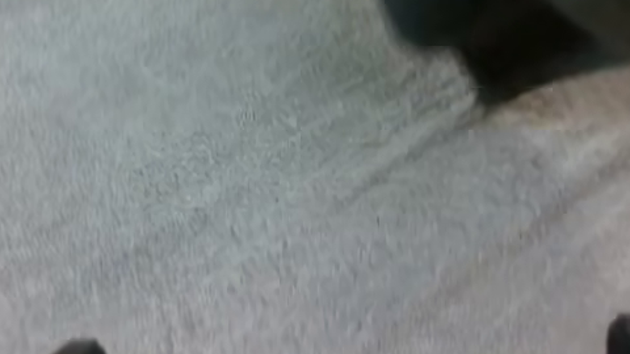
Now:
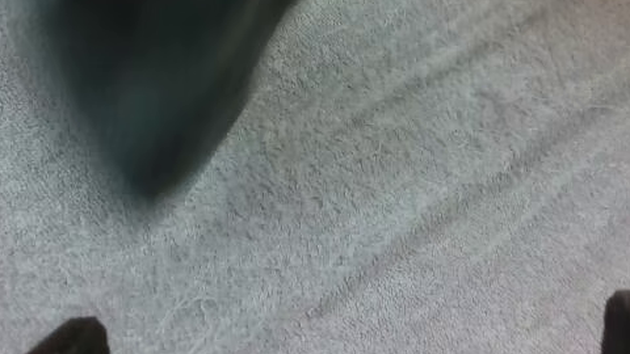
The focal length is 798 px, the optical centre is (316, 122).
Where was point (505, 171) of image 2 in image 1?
[526, 230]
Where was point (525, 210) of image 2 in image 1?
[547, 271]
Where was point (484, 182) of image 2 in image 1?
[505, 243]
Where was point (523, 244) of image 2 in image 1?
[545, 308]
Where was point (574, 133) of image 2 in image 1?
[595, 190]
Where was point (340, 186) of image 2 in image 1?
[358, 248]
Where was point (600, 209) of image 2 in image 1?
[623, 269]
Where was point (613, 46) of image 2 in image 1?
out of view
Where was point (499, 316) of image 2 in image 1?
out of view
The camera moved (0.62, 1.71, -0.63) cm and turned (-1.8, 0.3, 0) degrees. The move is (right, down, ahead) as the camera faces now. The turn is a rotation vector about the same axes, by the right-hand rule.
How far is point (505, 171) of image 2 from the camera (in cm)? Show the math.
In image 1: (526, 230)
Lens distortion: small
With the camera's turn undone = (526, 230) rotated by (1.8, -0.3, 0) degrees = (521, 204)
Disparity in y = 204 − 171 = 33 px
Pixels from centre = 204 − 122 = 82 px
Depth = (focal length × move down − pixels from centre × move ahead) / disparity = (798 × 1.71 − 82 × (-0.63)) / 33 = (1364.58 − (-51.66)) / 33 = 1416.24 / 33 = 42.9 cm
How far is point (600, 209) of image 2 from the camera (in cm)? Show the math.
In image 1: (623, 269)
Lens distortion: small
With the camera's turn undone = (623, 269) rotated by (1.8, -0.3, 0) degrees = (617, 243)
Disparity in y = 243 − 209 = 34 px
Pixels from centre = 243 − 122 = 121 px
Depth = (focal length × move down − pixels from centre × move ahead) / disparity = (798 × 1.71 − 121 × (-0.63)) / 34 = (1364.58 − (-76.23)) / 34 = 1440.81 / 34 = 42.4 cm
